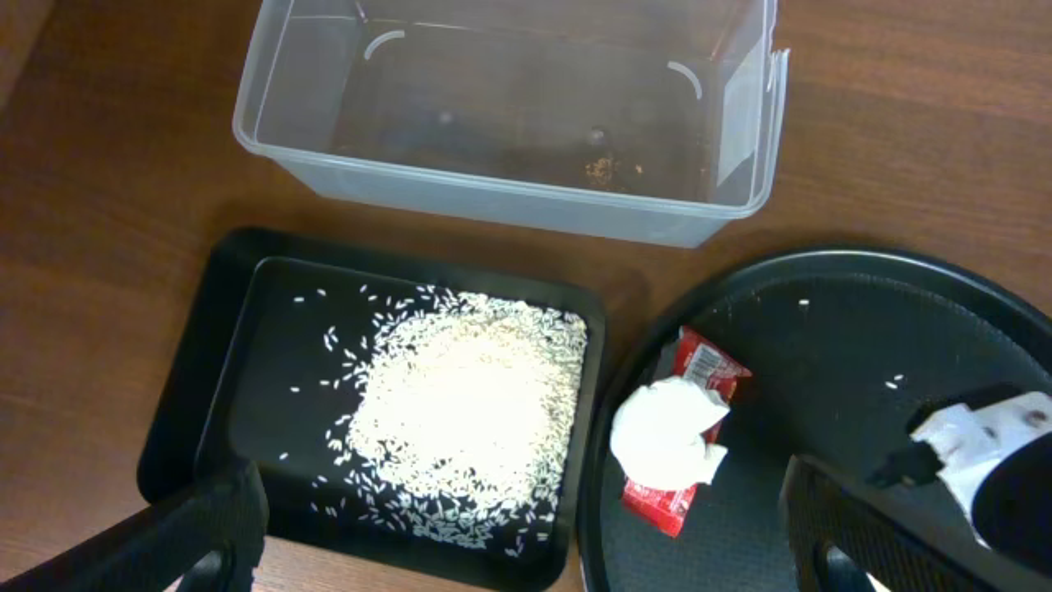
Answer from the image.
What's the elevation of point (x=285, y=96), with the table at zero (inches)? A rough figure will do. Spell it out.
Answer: three inches
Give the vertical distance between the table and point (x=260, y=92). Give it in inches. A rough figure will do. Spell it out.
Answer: four inches
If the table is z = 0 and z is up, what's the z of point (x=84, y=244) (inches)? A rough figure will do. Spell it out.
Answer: zero inches
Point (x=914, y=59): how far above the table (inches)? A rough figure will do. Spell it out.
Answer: zero inches
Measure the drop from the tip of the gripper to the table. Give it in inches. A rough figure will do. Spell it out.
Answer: eleven inches
